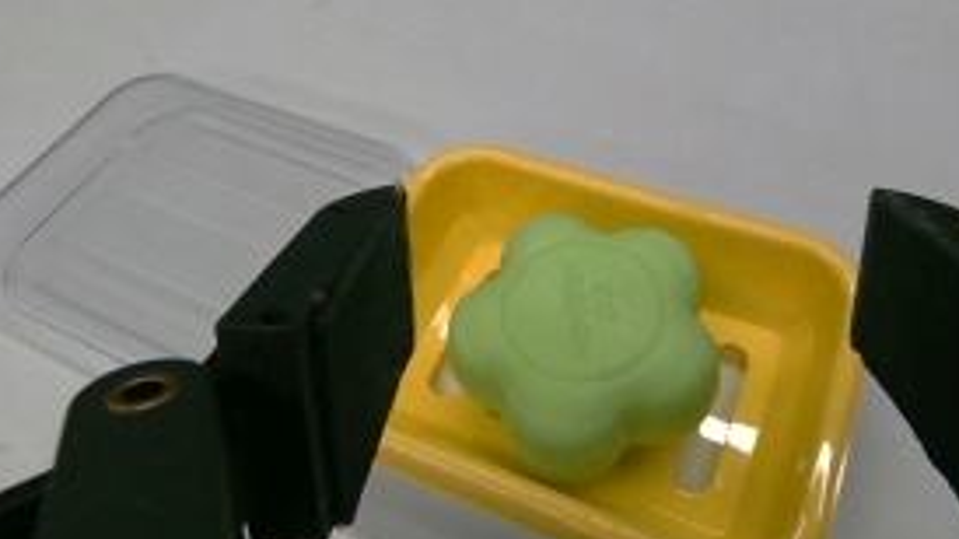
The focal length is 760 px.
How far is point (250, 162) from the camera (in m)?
0.28
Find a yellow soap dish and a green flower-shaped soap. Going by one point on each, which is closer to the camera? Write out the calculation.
Yellow soap dish: pixel (806, 302), depth ≈ 20.2 cm
Green flower-shaped soap: pixel (582, 348), depth ≈ 17.2 cm
Depths: 17.2 < 20.2
Answer: green flower-shaped soap
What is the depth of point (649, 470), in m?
0.19
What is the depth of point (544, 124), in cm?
27.8
